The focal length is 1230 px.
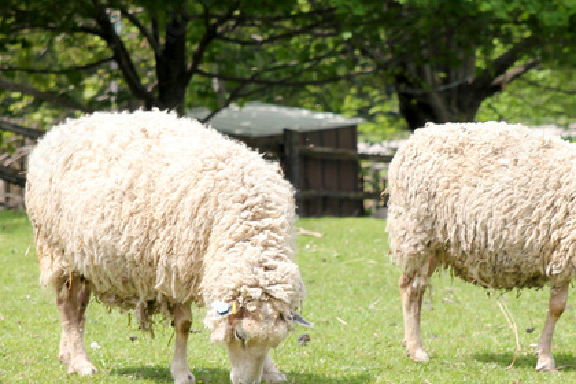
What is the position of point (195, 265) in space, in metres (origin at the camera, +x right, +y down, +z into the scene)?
(-0.61, 0.48, 8.07)

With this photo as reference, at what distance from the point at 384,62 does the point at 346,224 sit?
603 centimetres

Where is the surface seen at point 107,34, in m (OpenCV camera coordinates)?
(-3.34, -2.90, 23.07)

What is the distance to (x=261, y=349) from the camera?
7.97 metres

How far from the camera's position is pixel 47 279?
8.85m

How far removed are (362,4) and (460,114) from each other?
18.0 ft

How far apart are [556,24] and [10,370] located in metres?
15.1

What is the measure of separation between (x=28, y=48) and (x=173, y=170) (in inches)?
700

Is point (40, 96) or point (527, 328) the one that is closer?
point (527, 328)

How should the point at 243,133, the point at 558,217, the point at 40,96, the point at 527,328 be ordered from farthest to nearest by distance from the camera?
the point at 243,133 → the point at 40,96 → the point at 527,328 → the point at 558,217

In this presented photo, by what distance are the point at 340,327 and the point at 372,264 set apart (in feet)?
13.4

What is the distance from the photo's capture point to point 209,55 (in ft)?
85.9

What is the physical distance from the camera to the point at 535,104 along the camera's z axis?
126ft

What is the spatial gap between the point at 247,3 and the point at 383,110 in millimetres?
18831

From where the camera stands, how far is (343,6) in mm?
21571

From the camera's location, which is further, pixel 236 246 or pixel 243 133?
pixel 243 133

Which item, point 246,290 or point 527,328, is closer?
point 246,290

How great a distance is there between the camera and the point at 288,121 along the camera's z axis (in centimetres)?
3238

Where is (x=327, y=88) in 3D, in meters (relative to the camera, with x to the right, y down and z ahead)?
(1.10, -2.90, 34.76)

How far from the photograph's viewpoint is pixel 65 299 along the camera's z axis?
8747 mm

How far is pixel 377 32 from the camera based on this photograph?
2377cm

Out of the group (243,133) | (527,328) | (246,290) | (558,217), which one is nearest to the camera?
(246,290)

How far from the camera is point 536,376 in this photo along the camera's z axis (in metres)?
8.86
